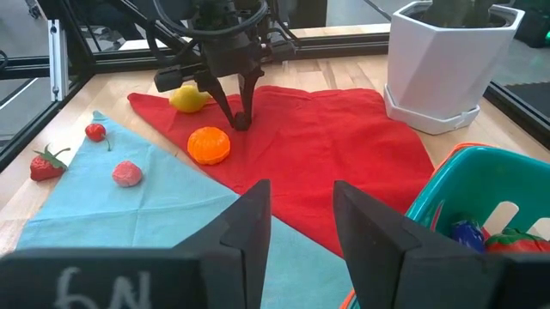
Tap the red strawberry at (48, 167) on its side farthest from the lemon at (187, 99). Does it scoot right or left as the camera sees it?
Right.
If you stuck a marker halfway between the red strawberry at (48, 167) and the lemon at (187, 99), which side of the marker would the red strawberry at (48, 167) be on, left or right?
Left.
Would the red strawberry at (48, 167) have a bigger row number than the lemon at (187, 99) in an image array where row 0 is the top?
Yes.
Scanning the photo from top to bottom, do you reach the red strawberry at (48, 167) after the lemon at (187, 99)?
Yes.
